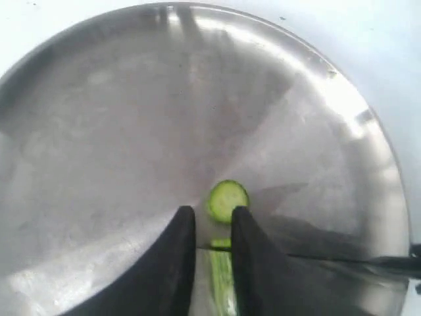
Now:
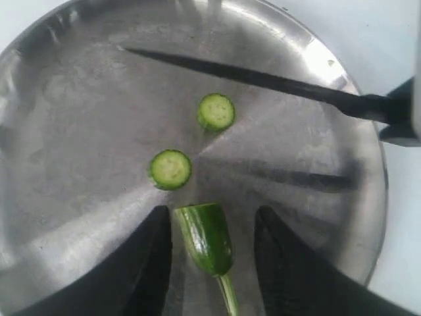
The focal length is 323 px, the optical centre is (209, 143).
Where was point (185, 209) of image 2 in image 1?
moved
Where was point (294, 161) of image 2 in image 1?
[307, 191]
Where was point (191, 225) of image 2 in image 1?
moved
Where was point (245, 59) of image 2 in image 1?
[241, 82]
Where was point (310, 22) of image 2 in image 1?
[305, 30]
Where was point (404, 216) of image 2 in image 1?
out of view
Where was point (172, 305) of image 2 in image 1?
out of view
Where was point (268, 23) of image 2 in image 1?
[260, 39]
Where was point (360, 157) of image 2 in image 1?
[378, 177]
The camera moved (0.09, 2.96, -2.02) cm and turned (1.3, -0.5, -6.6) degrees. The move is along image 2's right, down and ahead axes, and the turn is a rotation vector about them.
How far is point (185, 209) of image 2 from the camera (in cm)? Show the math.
Match in image 1: it moved, so can't triangulate
Depth ≈ 17.7 cm
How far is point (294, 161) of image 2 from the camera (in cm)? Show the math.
Match in image 1: (307, 191)
Lens distortion: small
With the camera's turn undone = (307, 191) rotated by (-1.3, 0.5, 6.6) degrees = (304, 210)
Disparity in y = 210 − 161 = 49 px
Pixels from centre = 210 − 143 = 67 px
Depth = (focal length × move down − pixels from centre × move ahead) / disparity = (323 × 2.96 − 67 × (-2.02)) / 49 = (956.08 − (-135.34)) / 49 = 1091.42 / 49 = 22.3 cm
